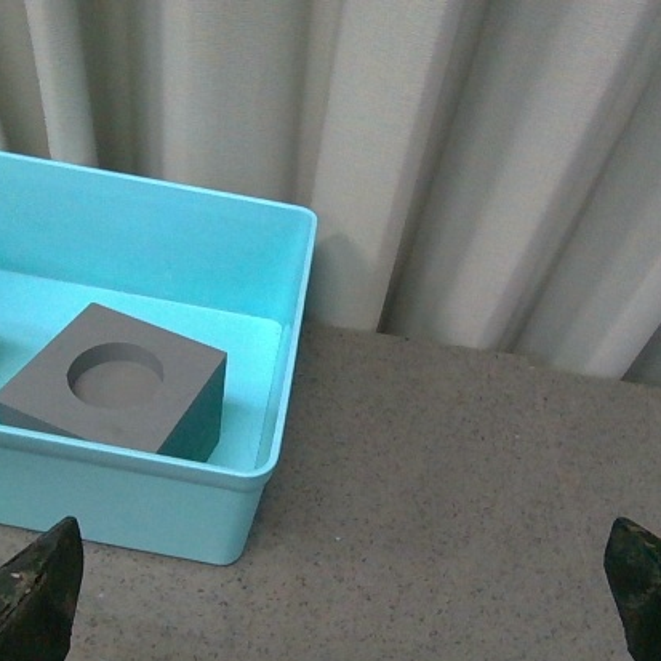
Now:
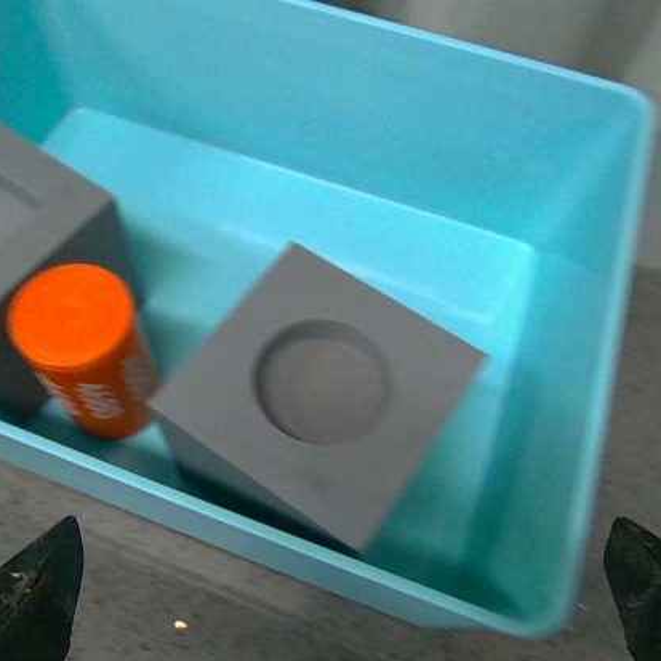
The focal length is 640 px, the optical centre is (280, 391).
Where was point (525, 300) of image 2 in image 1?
[275, 354]
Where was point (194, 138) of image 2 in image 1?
[21, 272]
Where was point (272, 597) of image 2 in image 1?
[101, 565]
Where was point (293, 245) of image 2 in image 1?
[92, 304]
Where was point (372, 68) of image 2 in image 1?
[142, 207]
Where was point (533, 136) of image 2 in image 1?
[256, 243]
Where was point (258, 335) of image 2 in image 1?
[69, 354]
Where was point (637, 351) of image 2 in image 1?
[357, 378]
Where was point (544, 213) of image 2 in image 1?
[278, 296]
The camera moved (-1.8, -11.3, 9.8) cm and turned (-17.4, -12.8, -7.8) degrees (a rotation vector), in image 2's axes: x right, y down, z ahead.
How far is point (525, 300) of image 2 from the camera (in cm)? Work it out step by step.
Match in image 1: (275, 354)
Lens distortion: small
Corrected for the turn = (275, 354) rotated by (17.4, 12.8, 7.8) degrees = (445, 155)
Shift in y = 155 - 300 = -145 px
Pixels from centre = 155 - 391 = -236 px
Depth = (focal length × move down - pixels from centre × move ahead) / shift = (640 × (-11.3) - (-236) × 9.8) / (-145) = (-7232 - (-2312.8)) / (-145) = -4919.2 / (-145) = 33.9 cm
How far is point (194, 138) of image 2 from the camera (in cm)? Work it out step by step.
Match in image 1: (21, 272)
Lens distortion: small
Corrected for the turn = (21, 272) rotated by (17.4, 12.8, 7.8) degrees = (189, 39)
Shift in y = 39 - 138 = -99 px
Pixels from centre = 39 - 391 = -352 px
Depth = (focal length × move down - pixels from centre × move ahead) / shift = (640 × (-11.3) - (-352) × 9.8) / (-99) = (-7232 - (-3449.6)) / (-99) = -3782.4 / (-99) = 38.2 cm
